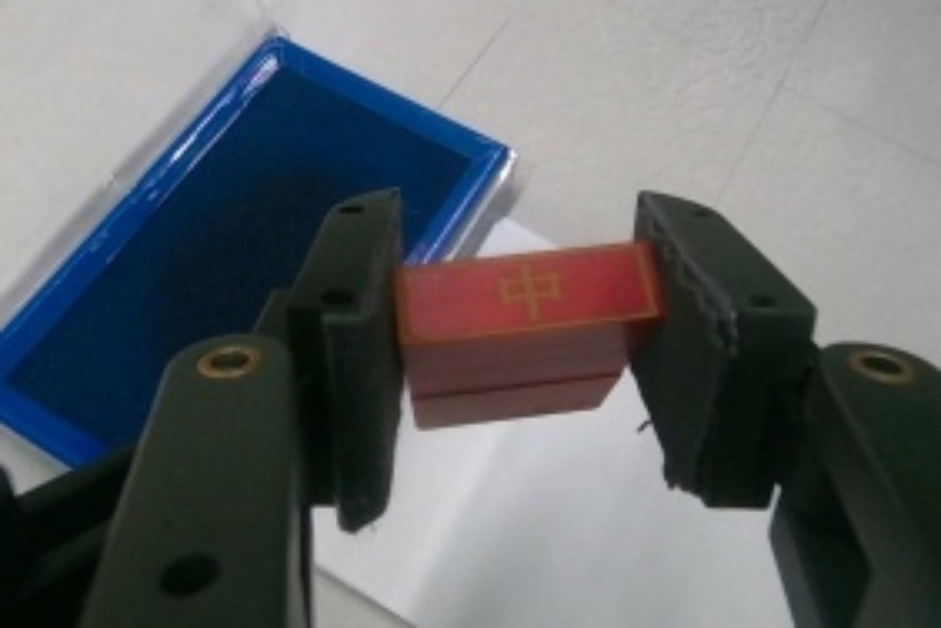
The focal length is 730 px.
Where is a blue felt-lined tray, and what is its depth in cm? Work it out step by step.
Location: (301, 138)
Edge pixels: (68, 460), (400, 98)
Span in the image = √((400 - 68)² + (460 - 98)²) = 491 px
Actual span ≈ 13.0 cm
Depth = focal length × actual span / span in the image = 730 × 13.0 / 491 = 19.3 cm
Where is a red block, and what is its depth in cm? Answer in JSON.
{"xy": [522, 329], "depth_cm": 9.8}
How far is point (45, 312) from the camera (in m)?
0.180
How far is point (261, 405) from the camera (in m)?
0.071
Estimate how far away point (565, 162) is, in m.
0.227
